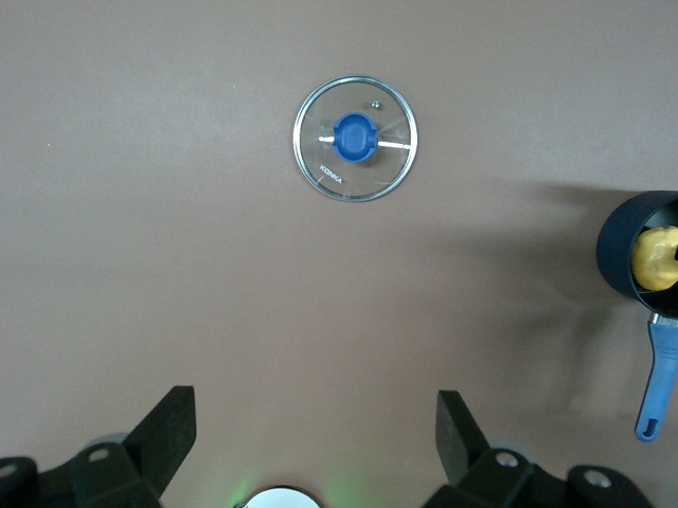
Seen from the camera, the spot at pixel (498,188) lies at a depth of 58.9 centimeters.
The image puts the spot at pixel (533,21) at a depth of 54.4 centimeters.
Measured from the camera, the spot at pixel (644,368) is 63.6 centimeters away.
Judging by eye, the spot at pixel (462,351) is 63.9 centimeters from the camera.
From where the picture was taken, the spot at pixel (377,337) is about 63.7 centimeters away.
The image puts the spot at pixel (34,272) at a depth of 63.2 centimeters.
